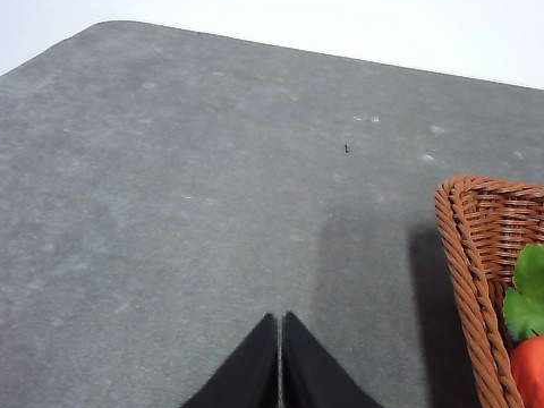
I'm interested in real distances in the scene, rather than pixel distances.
Euclidean the spot at (477, 154)–the spot at (440, 18)	27 cm
farther item, the spot at (62, 8) vs the spot at (477, 154)	The spot at (62, 8)
more distant: the spot at (41, 372) or the spot at (224, 370)	The spot at (41, 372)
the spot at (440, 18) camera range	69 cm
camera-to-spot at (5, 41) distance	79 cm
line length the spot at (224, 370) to the spot at (62, 8)	78 cm
distance camera to the spot at (201, 350)	27 cm
